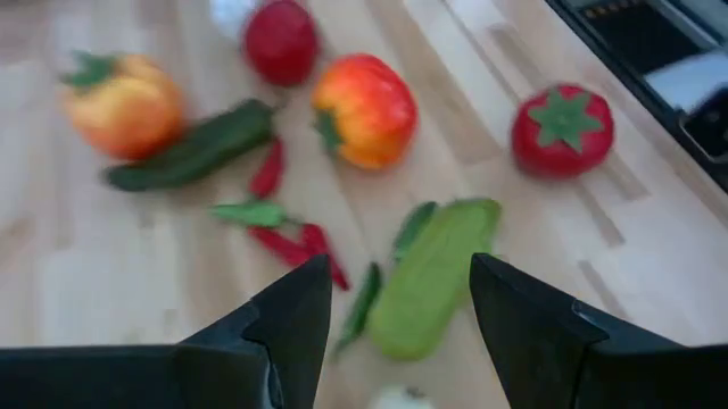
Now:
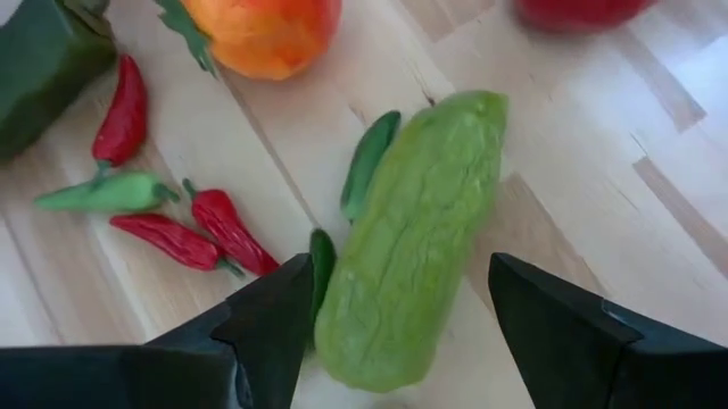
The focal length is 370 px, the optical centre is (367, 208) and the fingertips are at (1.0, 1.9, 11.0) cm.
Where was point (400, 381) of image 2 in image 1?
[416, 354]
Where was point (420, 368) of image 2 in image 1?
[428, 350]
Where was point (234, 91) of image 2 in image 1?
[337, 171]
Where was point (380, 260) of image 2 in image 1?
[411, 286]
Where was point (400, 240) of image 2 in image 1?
[424, 276]
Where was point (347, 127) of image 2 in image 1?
[402, 205]
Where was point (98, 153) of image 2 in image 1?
[252, 189]
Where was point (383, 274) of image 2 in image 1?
[412, 294]
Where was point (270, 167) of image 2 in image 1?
[350, 219]
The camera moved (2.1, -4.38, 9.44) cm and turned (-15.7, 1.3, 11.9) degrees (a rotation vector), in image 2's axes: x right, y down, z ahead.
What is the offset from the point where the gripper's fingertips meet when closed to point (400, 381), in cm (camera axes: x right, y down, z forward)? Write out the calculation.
Match in image 1: (416, 354)
Lens distortion: small
Corrected for the turn = (416, 354) rotated by (15.7, -1.3, -11.9) degrees = (422, 235)
Parallax in y = 235 - 381 = -146 px
Pixels from centre = 235 - 208 = 27 px
Depth = (focal length * move down - pixels from centre * move ahead) / parallax = (370 * (-4.38) - 27 * 9.44) / (-146) = (-1620.6 - 254.88) / (-146) = -1875.48 / (-146) = 12.8 cm
Right of the camera = (x - centre x) * depth / focal length = (400 - 367) * 12.8 / 370 = 1.1 cm
Down from the camera = (y - centre y) * depth / focal length = (381 - 208) * 12.8 / 370 = 6.0 cm
From the fingertips = (right, down, depth) - fingertips = (1.1, 6.0, 12.8) - (1.0, 1.9, 11.0) = (0.1, 4.1, 1.8) cm
Between the fingers? no
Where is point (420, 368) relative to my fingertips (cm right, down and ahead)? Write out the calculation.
Match in image 1: (428, 350)
Lens distortion: small
Corrected for the turn = (428, 350) rotated by (15.7, -1.3, -11.9) degrees = (432, 229)
Parallax in y = 229 - 368 = -139 px
Pixels from centre = 229 - 208 = 21 px
Depth = (focal length * move down - pixels from centre * move ahead) / parallax = (370 * (-4.38) - 21 * 9.44) / (-139) = (-1620.6 - 198.24) / (-139) = -1818.84 / (-139) = 13.1 cm
Right of the camera = (x - centre x) * depth / focal length = (420 - 367) * 13.1 / 370 = 1.9 cm
Down from the camera = (y - centre y) * depth / focal length = (368 - 208) * 13.1 / 370 = 5.7 cm
From the fingertips = (right, down, depth) - fingertips = (1.9, 5.7, 13.1) - (1.0, 1.9, 11.0) = (0.9, 3.8, 2.1) cm
Between the fingers? no
